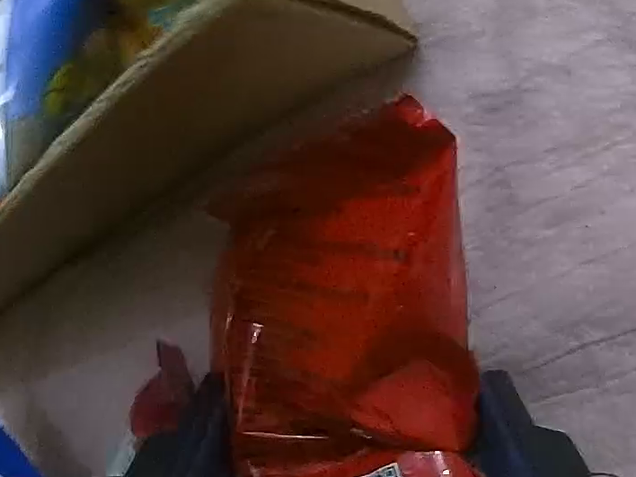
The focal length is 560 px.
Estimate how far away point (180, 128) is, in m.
0.104
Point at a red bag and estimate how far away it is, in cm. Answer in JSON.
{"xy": [341, 296], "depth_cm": 8.7}
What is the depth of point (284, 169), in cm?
9.6
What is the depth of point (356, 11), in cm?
9.8
